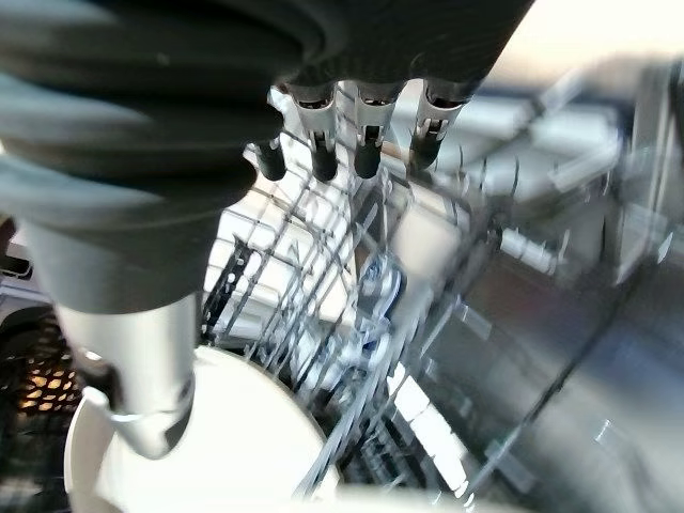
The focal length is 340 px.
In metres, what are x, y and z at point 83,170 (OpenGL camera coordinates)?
(-0.038, 0.016, -0.053)

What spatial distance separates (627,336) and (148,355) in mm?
194

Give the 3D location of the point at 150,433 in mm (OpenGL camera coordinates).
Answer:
(-54, -49, -103)

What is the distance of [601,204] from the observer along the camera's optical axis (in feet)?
0.562

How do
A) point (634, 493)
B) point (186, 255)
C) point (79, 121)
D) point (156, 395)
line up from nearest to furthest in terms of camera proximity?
point (79, 121) < point (186, 255) < point (156, 395) < point (634, 493)

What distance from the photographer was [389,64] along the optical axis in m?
0.073

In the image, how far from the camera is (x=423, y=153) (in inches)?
6.07

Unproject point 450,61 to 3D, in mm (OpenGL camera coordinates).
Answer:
(28, 48, -77)

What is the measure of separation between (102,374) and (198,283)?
0.035 meters

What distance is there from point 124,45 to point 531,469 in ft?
0.712

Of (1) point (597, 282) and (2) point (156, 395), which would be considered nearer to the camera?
(2) point (156, 395)

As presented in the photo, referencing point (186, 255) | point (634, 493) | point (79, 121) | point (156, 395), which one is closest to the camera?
point (79, 121)

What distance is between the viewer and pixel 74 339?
7.7 centimetres

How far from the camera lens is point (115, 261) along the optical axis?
0.211 feet

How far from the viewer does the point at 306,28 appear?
5.3 centimetres

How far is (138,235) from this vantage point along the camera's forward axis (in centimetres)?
5.8

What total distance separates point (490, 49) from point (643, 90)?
0.503ft

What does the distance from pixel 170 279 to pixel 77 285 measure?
0.055 feet

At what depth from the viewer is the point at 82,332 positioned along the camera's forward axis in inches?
2.94

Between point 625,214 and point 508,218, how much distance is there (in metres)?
0.055

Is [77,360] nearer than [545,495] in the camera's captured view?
Yes

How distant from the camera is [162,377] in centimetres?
9.3
